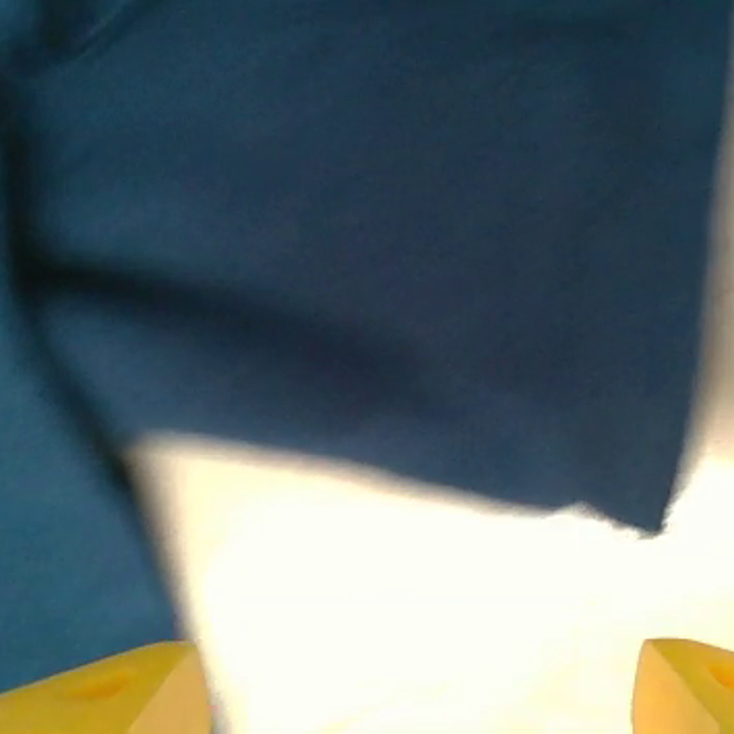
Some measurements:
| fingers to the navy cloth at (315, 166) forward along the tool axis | 54 millimeters. |
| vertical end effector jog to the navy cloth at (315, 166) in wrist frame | 47 millimeters up. |
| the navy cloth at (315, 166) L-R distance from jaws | 15 millimeters to the left. |
